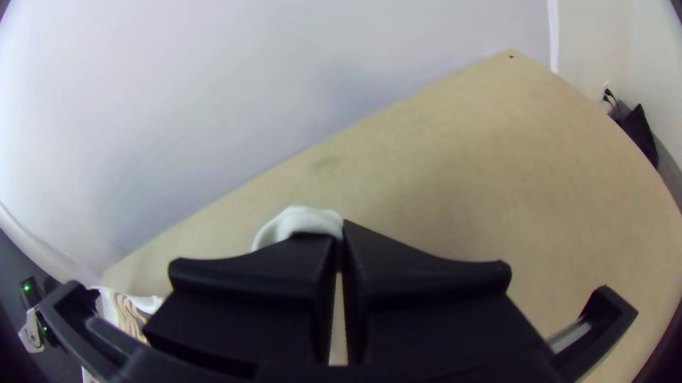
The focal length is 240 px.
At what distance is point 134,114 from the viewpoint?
28.3cm

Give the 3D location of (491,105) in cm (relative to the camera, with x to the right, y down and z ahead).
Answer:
(15.9, -6.1, 21.9)

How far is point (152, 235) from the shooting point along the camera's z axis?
0.47m

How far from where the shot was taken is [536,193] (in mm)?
147

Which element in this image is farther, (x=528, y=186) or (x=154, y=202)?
(x=154, y=202)

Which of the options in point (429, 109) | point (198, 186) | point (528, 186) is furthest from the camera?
point (198, 186)

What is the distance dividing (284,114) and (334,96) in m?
0.08

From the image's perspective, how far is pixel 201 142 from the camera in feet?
1.15

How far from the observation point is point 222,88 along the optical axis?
0.30m

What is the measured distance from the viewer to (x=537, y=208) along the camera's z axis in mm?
140

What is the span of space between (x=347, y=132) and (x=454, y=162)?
0.445ft

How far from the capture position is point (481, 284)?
0.117 ft

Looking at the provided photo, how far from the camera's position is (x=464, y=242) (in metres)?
0.16

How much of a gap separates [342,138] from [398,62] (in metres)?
0.15

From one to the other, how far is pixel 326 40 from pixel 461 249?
11.35 inches

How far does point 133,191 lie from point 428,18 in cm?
64.0

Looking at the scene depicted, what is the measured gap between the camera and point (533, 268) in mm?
118

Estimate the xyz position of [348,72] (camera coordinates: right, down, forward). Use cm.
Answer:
(1.0, -12.9, 33.4)

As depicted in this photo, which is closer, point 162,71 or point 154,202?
point 162,71

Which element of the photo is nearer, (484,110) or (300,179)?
(484,110)

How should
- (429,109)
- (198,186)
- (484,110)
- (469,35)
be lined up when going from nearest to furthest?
(484,110) < (429,109) < (469,35) < (198,186)

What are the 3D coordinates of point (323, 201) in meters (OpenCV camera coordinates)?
(-0.018, 0.039, 0.243)

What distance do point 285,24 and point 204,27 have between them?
0.358 feet
